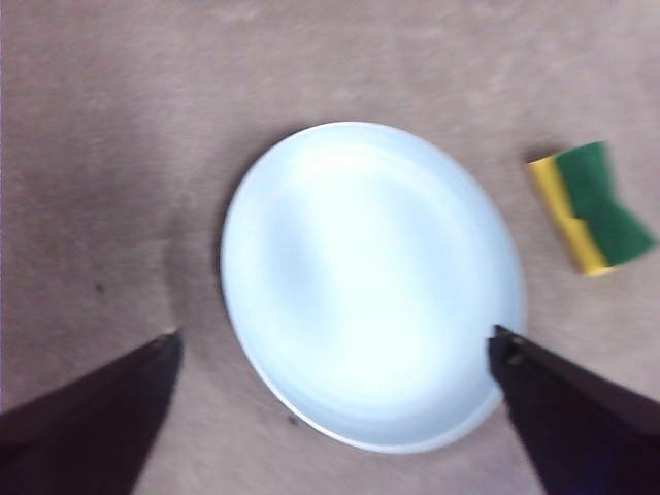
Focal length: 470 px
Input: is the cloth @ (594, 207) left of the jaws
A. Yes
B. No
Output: B. No
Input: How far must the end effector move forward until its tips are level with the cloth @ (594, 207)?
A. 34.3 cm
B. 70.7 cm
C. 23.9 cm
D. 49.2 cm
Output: C. 23.9 cm
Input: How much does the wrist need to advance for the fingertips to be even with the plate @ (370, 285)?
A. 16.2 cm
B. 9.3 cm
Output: A. 16.2 cm
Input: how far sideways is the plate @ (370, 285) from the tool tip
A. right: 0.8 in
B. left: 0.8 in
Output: A. right: 0.8 in
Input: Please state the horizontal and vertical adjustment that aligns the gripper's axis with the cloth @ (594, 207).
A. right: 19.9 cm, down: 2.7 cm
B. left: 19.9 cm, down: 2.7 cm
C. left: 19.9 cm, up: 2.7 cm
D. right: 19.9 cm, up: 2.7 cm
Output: A. right: 19.9 cm, down: 2.7 cm
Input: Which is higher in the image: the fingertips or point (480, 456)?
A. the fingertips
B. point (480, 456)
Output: A. the fingertips
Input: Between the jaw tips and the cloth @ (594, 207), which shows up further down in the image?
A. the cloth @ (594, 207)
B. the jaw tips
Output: B. the jaw tips
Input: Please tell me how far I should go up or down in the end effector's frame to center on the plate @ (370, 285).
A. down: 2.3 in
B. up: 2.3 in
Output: A. down: 2.3 in
